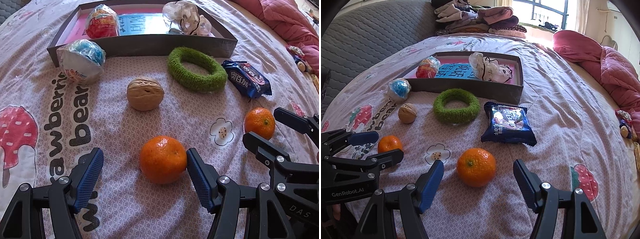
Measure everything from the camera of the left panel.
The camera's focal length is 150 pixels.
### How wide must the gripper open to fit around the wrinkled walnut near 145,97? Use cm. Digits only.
3.5

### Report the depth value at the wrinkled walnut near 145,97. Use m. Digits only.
0.130

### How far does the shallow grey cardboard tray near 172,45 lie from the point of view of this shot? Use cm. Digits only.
19.3

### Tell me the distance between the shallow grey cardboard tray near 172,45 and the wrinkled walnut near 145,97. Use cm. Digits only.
11.0

